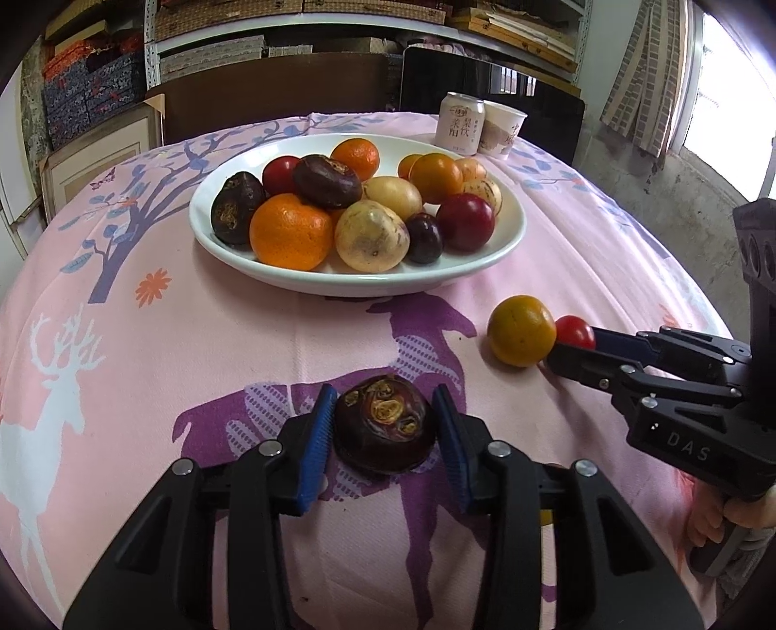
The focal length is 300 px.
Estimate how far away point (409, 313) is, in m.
0.17
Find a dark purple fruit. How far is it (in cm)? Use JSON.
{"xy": [383, 427], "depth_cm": 9.9}
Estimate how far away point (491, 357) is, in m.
0.15
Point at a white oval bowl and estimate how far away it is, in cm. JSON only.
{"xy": [359, 286], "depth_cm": 13.1}
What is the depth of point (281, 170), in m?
0.16
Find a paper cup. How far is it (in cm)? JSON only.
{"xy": [505, 129], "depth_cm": 34.3}
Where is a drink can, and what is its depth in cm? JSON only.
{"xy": [459, 124], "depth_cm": 33.5}
